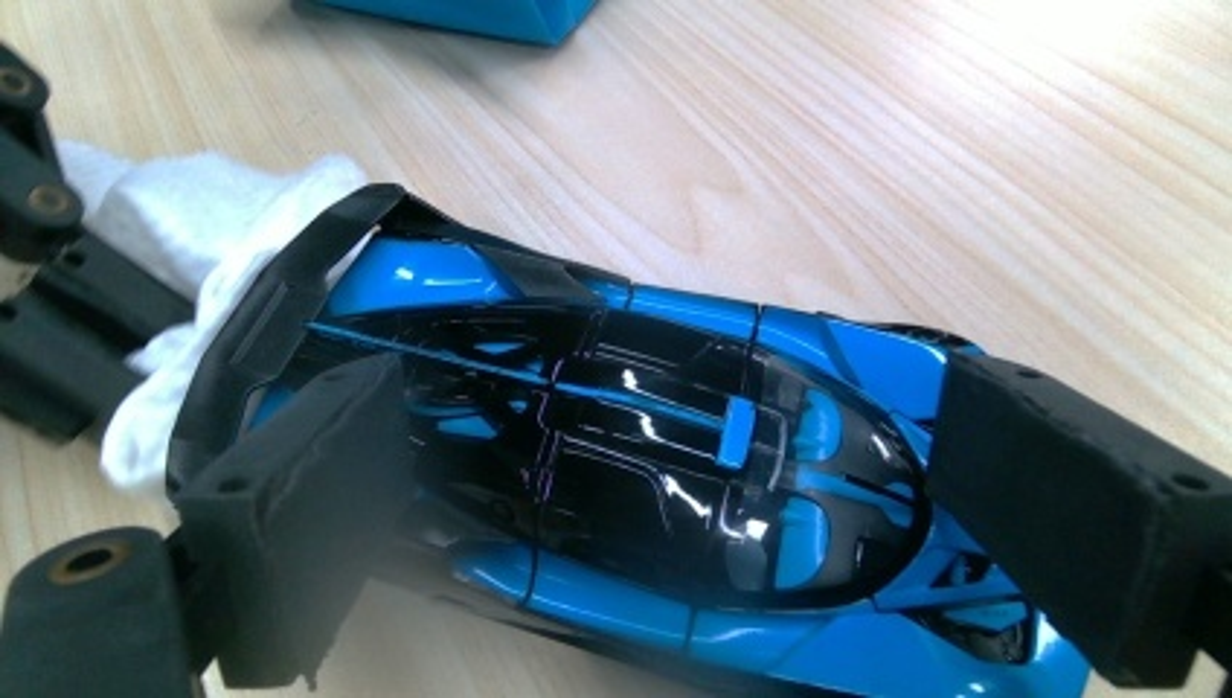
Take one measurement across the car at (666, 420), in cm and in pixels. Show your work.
Real size: about 6.3 cm
Edge pixels: (607, 642), (700, 293)
Size in pixels = sqrt((700 - 607)^2 + (642 - 293)^2) = 361 px
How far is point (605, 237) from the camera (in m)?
0.159
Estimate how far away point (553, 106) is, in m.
0.186
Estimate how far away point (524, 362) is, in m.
0.103
